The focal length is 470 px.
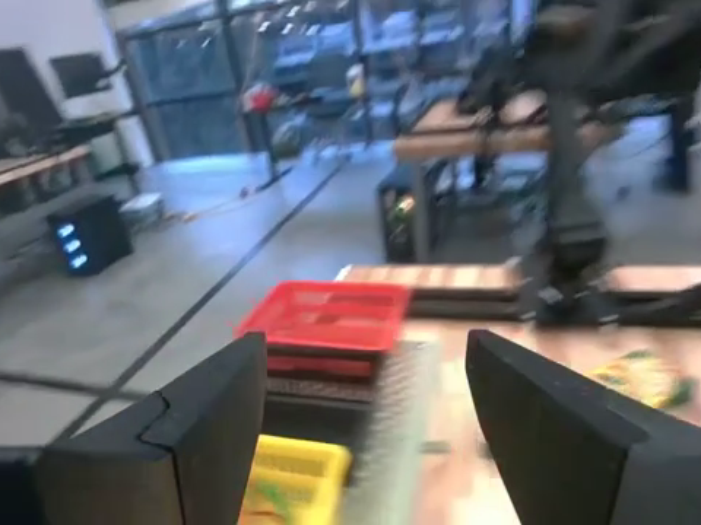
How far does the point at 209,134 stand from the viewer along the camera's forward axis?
497.3cm

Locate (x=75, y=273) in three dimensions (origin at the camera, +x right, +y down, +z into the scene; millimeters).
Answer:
(-2049, 81, 3409)

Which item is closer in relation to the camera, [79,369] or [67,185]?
[79,369]

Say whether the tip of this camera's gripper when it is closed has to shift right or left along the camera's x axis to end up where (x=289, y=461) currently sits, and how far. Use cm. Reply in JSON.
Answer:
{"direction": "left", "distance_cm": 4.6}

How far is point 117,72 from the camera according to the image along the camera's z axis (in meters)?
3.954

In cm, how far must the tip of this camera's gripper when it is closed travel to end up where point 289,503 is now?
26.3

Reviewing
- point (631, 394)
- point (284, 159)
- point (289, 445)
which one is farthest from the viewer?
point (284, 159)

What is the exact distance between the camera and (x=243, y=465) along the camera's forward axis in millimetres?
85

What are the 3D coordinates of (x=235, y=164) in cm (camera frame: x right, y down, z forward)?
(-124.3, -106.4, 507.0)

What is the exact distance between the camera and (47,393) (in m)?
2.150

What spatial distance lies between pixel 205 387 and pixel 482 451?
51.9 centimetres

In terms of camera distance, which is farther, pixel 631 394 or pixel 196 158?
pixel 196 158

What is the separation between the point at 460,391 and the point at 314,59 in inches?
163.61

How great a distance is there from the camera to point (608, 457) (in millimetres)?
62

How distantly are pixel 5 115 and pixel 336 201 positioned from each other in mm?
2563

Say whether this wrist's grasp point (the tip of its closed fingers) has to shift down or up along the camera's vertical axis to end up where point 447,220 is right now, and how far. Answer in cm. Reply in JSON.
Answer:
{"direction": "up", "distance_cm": 26.2}

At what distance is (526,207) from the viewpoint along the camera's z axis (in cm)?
282.6

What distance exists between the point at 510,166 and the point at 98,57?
3.415m

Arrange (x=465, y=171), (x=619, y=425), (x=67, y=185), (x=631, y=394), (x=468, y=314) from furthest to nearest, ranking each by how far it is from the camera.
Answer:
(x=67, y=185) > (x=465, y=171) > (x=468, y=314) > (x=631, y=394) > (x=619, y=425)

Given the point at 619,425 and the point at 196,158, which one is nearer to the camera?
the point at 619,425

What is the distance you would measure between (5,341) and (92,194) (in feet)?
4.438

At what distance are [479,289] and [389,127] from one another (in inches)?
151.96

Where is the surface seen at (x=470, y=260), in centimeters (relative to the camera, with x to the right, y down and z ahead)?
(59.0, -1.0, 236.3)

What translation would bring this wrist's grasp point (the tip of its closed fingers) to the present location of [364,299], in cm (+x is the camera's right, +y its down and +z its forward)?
(0.9, 2.0, 40.1)

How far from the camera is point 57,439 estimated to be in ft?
6.088

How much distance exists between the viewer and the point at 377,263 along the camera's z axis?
2.876m

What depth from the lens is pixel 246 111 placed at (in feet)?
14.468
